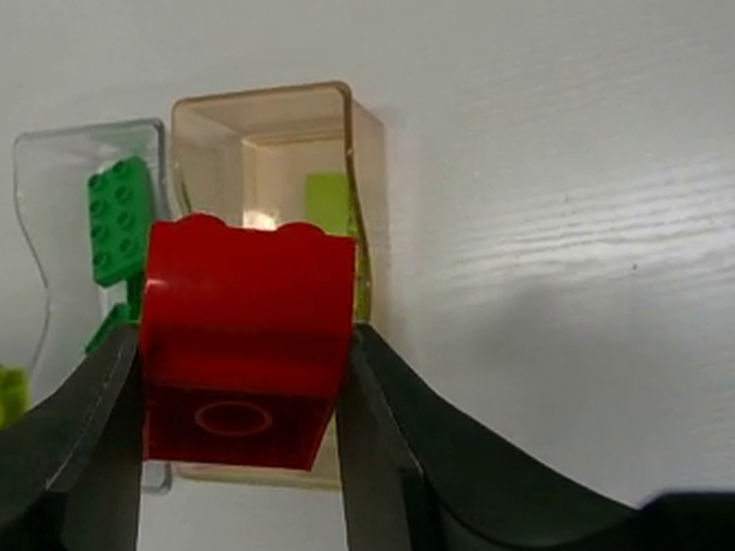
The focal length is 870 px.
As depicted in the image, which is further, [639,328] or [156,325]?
[639,328]

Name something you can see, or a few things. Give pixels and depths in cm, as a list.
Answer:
- red lego (244, 336): 13.0 cm

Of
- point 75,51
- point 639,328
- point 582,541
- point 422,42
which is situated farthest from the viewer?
point 75,51

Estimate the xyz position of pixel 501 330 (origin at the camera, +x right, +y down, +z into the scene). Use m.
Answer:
(0.057, 0.023, 0.388)

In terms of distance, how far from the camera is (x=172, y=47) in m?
0.432

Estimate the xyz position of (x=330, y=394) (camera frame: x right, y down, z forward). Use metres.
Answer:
(-0.006, 0.018, 0.138)

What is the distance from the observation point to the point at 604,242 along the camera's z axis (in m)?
0.377

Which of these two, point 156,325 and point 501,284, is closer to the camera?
point 156,325

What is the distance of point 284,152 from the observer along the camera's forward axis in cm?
41.5

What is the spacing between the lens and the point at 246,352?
13.2 centimetres

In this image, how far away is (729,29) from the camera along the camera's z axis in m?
0.365

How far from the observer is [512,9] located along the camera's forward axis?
1.272 ft

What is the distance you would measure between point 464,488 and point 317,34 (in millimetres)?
360

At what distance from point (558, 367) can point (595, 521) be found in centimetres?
31.3

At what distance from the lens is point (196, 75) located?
42.9cm

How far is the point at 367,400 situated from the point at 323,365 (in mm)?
25

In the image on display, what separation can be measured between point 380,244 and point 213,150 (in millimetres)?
90

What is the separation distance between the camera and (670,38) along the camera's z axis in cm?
37.1
